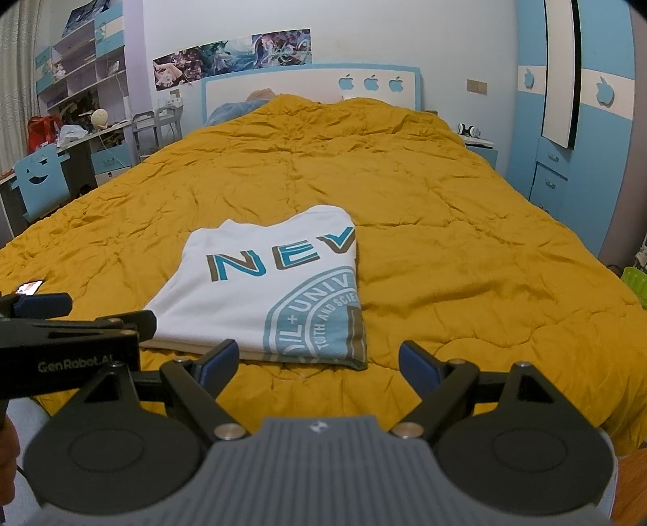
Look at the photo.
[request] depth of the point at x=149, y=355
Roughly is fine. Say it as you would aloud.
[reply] two hundred sixty-five millimetres
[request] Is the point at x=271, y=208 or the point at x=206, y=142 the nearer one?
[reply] the point at x=271, y=208
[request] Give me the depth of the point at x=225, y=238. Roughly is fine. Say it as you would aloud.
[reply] four hundred fifty-nine millimetres
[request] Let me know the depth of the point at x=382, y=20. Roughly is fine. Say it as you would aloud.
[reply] one thousand four hundred thirty-four millimetres
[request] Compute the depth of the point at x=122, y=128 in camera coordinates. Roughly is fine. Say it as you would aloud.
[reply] one thousand six hundred twenty millimetres
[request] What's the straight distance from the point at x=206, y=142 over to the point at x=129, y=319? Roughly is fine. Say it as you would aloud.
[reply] one thousand three hundred thirty-eight millimetres
